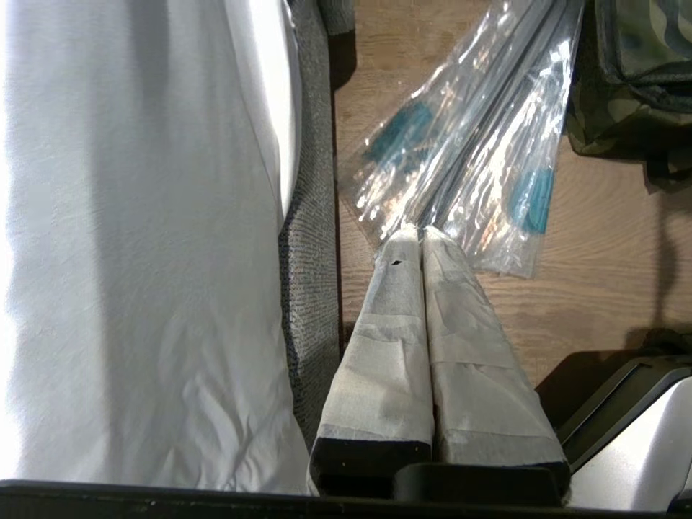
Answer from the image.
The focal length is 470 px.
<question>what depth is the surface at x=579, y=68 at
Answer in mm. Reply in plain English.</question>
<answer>The surface at x=579, y=68 is at a depth of 551 mm.</answer>
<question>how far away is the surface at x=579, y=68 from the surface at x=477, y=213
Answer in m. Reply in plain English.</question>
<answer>Between the surface at x=477, y=213 and the surface at x=579, y=68, the distance is 0.211 m.</answer>
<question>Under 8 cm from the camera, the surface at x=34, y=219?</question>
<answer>no</answer>
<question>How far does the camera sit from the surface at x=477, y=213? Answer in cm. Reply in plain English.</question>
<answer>The z-distance from the camera to the surface at x=477, y=213 is 60.7 cm.</answer>
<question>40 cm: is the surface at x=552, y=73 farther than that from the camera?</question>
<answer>yes</answer>
